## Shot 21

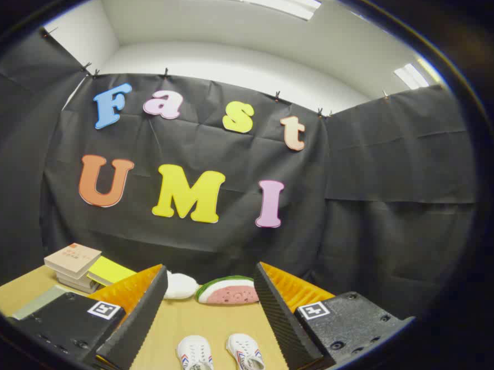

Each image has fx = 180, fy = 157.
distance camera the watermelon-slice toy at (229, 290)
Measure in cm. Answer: It's about 58 cm away.
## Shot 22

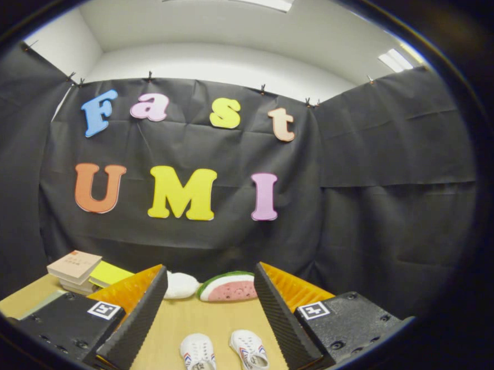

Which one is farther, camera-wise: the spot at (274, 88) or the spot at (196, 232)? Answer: It would be the spot at (274, 88).
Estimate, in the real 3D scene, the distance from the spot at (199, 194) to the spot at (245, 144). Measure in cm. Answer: Straight line: 41 cm.
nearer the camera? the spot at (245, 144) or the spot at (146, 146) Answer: Should be the spot at (146, 146).
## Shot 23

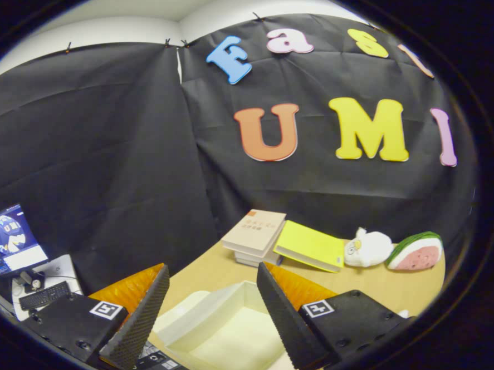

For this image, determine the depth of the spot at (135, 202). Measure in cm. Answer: Depth: 71 cm.
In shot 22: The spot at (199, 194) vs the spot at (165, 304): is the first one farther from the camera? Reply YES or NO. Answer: YES
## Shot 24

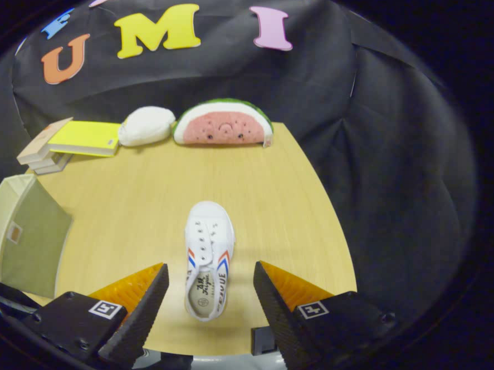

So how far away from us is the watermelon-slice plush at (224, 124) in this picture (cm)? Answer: Close to 46 cm.
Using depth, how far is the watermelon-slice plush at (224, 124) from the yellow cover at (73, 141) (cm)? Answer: Just about 49 cm.
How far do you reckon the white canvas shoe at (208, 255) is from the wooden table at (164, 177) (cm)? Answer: Roughly 26 cm.
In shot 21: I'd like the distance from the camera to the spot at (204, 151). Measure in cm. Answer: 91 cm, roughly.
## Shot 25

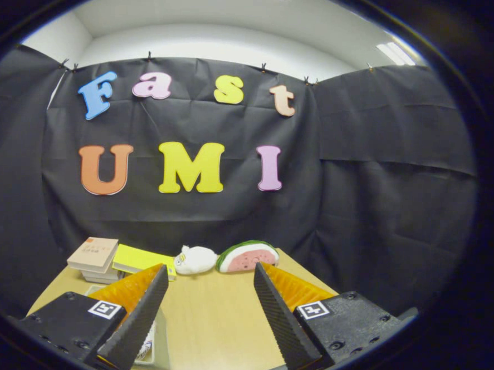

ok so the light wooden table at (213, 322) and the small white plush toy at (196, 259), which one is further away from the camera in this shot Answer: The small white plush toy lies farther out.
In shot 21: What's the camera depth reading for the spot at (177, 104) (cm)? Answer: That's 88 cm.
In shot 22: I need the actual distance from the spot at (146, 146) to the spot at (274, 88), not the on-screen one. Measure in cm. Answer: Somewhere around 100 cm.
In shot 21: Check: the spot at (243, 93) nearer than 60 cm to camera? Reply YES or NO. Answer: NO
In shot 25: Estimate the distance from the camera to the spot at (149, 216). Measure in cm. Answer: Estimated at 81 cm.
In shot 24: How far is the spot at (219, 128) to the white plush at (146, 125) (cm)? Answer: Close to 22 cm.
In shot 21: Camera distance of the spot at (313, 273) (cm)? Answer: The depth is 99 cm.
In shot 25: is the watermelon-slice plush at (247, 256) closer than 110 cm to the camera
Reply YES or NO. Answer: YES
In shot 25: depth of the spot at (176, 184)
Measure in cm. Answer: It's 86 cm away.
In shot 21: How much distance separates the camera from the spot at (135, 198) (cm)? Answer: Depth: 76 cm.
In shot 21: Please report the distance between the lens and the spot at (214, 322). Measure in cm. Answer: 43 cm, roughly.
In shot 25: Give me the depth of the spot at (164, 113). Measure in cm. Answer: Looks like 81 cm.
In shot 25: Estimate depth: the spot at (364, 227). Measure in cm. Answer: 87 cm or so.
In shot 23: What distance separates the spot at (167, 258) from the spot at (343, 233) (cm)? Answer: That's roughly 92 cm.
